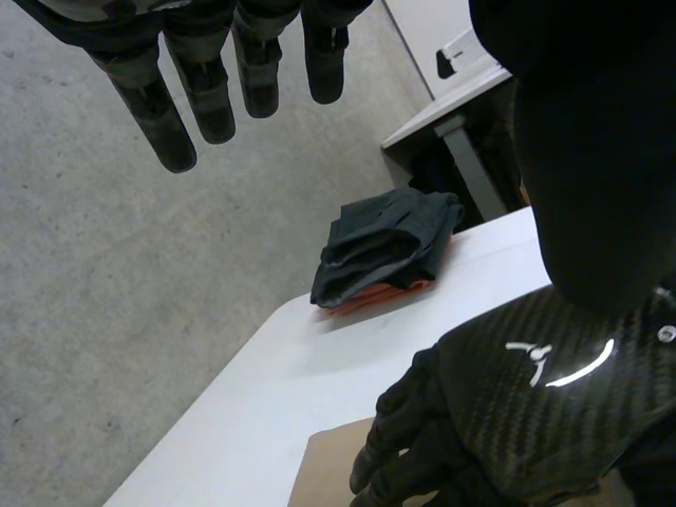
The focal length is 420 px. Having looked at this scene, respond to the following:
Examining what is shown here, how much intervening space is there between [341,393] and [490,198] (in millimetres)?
1337

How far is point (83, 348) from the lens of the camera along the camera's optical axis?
0.629m

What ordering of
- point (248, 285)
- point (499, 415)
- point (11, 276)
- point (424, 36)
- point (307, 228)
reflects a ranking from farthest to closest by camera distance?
point (424, 36) > point (307, 228) > point (248, 285) > point (11, 276) > point (499, 415)

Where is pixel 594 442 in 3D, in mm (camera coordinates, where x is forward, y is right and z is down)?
(131, 82, 59)

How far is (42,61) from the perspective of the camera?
723 mm

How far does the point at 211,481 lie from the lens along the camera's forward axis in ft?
1.545

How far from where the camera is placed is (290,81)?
1345mm

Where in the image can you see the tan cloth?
(329, 465)

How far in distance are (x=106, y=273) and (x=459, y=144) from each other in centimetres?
132.6

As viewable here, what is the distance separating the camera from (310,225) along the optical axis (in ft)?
3.869

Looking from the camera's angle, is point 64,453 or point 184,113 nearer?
point 64,453

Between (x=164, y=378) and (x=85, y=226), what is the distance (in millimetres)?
290

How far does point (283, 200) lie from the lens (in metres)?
1.121

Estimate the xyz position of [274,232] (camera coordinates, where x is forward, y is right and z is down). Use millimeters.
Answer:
(1049, -164, -61)

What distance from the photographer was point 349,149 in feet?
4.957

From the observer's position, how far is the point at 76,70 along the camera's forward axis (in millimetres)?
768

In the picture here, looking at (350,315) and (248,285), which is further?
(248,285)
